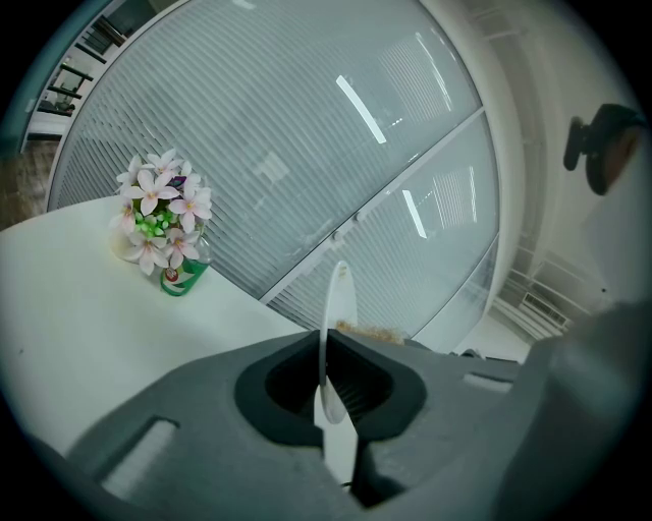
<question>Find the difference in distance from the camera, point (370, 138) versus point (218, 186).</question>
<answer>Approximately 2.5 inches.</answer>
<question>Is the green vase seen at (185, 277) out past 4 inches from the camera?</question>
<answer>Yes.</answer>
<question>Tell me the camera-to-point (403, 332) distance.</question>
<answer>Somewhere near 36.9 inches.</answer>
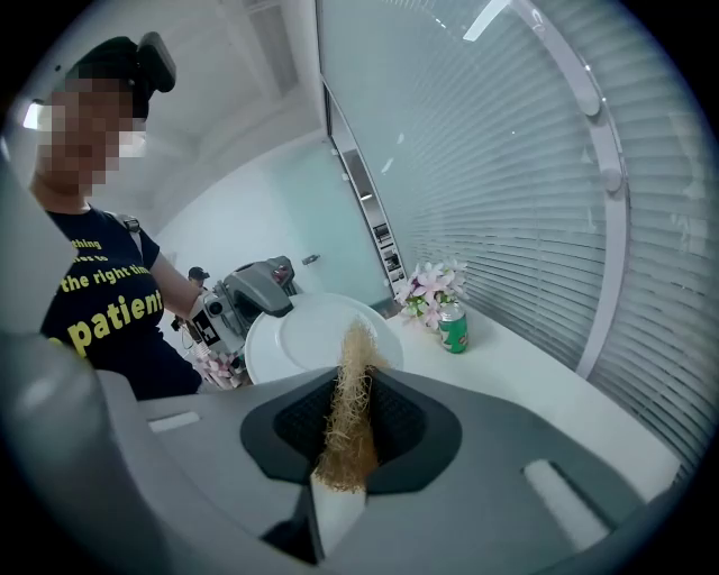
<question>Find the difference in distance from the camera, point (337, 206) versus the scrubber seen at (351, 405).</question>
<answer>Approximately 72.1 inches.</answer>
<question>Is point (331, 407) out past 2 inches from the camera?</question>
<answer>Yes.</answer>
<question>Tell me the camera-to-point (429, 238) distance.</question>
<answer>Somewhere near 27.3 inches.</answer>
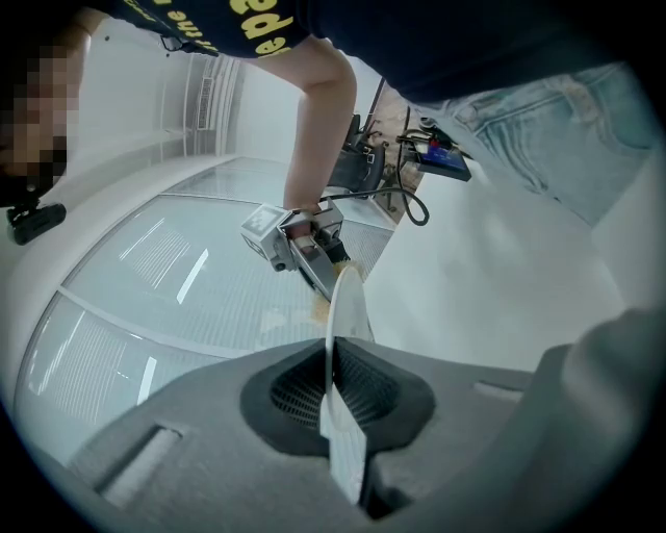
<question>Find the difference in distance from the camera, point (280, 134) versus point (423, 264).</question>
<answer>Approximately 73.9 inches.</answer>
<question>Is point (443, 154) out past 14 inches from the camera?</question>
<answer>No.</answer>
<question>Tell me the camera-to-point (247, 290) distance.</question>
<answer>Somewhere near 22.8 inches.</answer>
